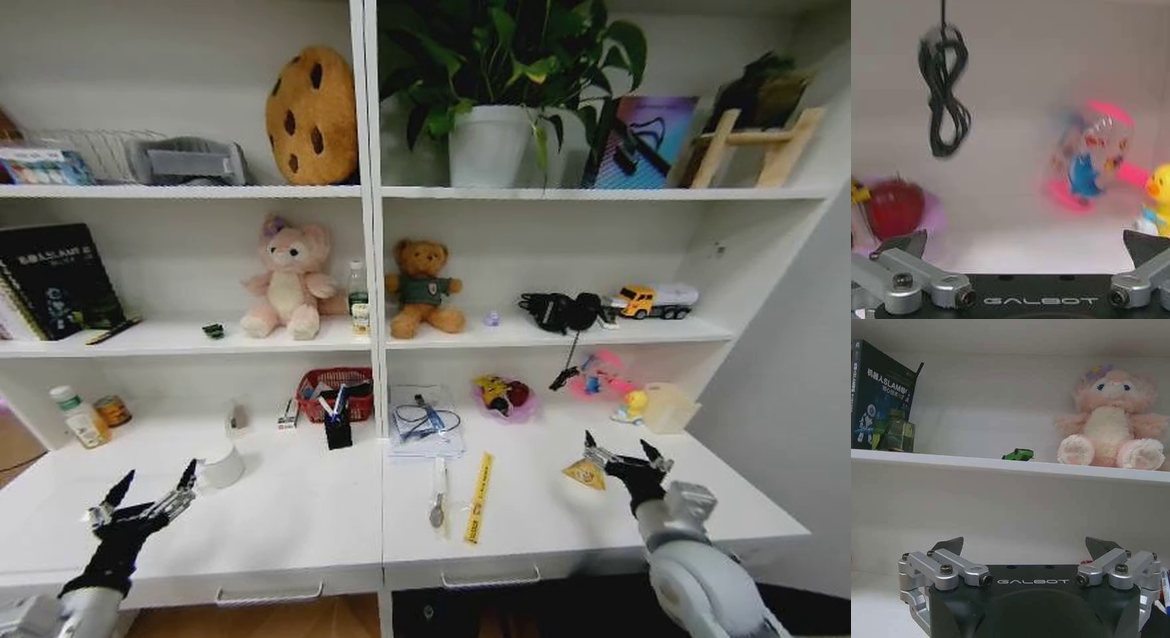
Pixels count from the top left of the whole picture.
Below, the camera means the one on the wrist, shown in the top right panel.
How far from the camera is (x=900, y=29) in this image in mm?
559

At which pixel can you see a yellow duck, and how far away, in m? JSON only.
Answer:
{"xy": [1167, 195], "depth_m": 0.543}

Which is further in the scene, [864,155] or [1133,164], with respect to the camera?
[1133,164]

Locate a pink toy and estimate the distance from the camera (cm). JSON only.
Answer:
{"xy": [1092, 155], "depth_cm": 62.5}

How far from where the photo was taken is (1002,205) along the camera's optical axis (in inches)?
26.73

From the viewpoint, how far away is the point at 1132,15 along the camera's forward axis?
0.677 meters

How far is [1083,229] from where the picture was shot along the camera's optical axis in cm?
62.2

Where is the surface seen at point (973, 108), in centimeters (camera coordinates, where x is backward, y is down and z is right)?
(-63.6, -7.9, -5.7)

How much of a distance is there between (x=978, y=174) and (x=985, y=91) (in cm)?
13.6

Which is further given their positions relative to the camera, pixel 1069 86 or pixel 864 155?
pixel 1069 86

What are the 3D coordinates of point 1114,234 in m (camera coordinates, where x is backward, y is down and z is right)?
(-0.610, 0.109, 0.151)

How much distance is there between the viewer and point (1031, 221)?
0.636m

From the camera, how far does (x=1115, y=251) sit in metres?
0.570

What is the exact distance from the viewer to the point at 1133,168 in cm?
71.5

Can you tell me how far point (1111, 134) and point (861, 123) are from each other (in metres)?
0.365

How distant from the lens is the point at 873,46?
55.6 cm

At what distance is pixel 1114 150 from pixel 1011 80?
0.621 feet

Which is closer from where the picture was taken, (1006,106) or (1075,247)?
(1075,247)

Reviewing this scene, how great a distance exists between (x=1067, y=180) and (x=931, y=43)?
1.250 feet
